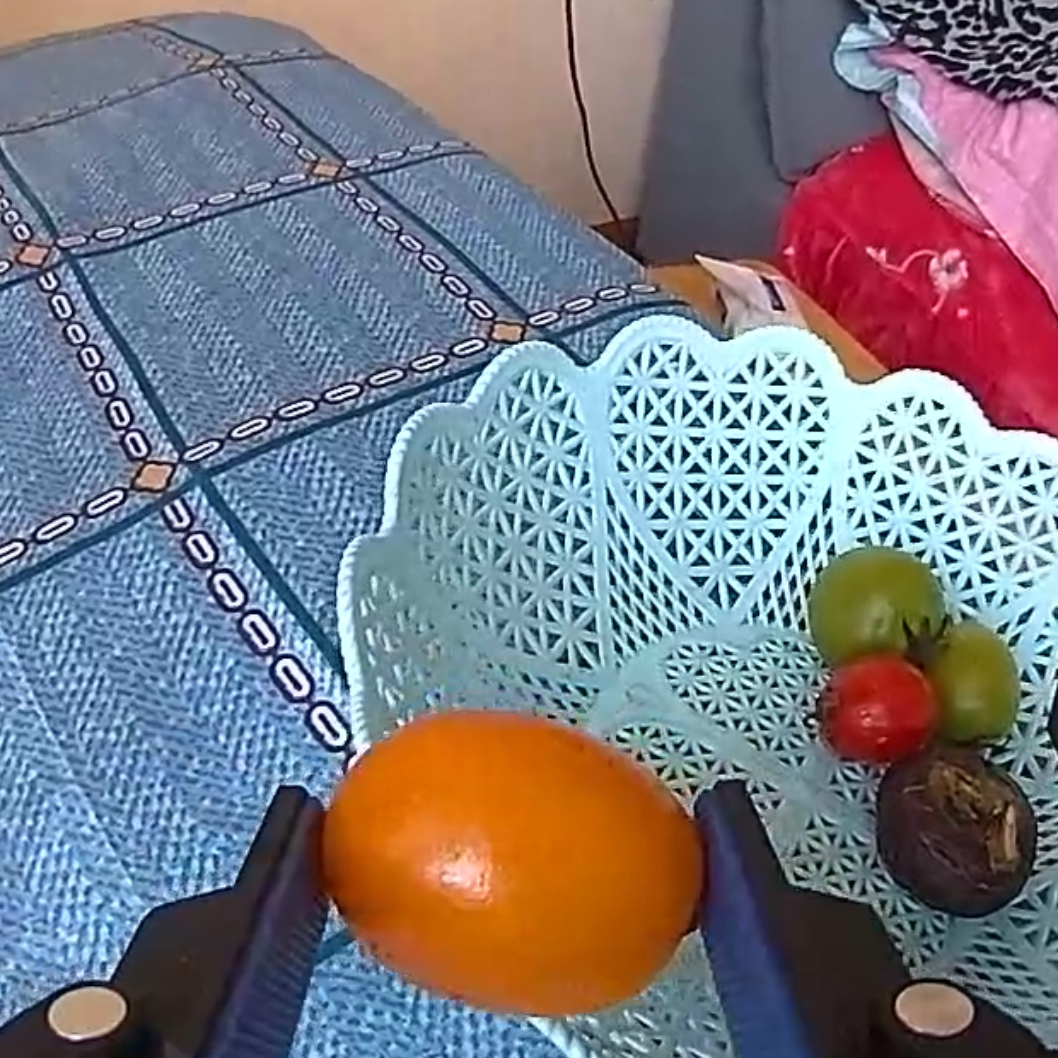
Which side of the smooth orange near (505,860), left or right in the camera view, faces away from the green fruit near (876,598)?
left
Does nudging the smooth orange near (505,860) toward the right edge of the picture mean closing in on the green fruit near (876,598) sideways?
yes
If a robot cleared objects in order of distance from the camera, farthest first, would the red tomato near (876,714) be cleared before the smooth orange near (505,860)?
yes
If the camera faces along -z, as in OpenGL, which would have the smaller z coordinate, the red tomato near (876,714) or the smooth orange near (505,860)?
the red tomato
